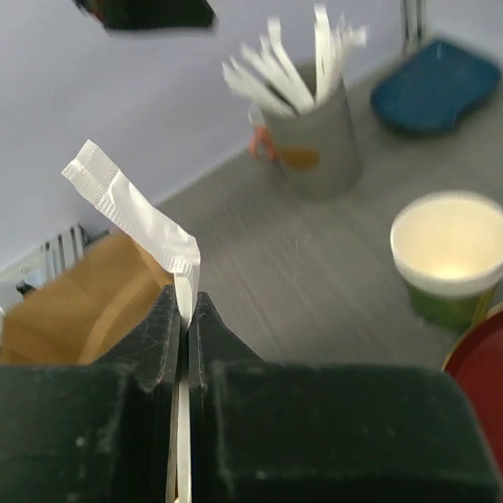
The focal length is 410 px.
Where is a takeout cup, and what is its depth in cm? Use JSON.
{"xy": [451, 238], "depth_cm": 33.2}
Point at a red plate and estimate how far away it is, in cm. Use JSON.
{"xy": [486, 364], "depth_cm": 37.2}
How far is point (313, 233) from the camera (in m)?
0.553
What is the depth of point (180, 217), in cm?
69.2
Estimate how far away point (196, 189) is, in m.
0.718
